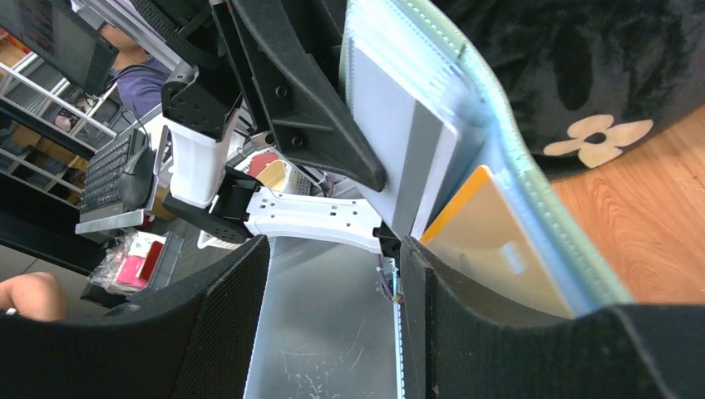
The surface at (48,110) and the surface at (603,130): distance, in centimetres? 457.2cm
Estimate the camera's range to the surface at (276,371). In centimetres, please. 64.7cm
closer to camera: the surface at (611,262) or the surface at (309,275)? the surface at (611,262)
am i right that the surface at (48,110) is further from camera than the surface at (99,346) yes
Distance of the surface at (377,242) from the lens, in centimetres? 45.1cm
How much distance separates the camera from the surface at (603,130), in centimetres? 42.2cm
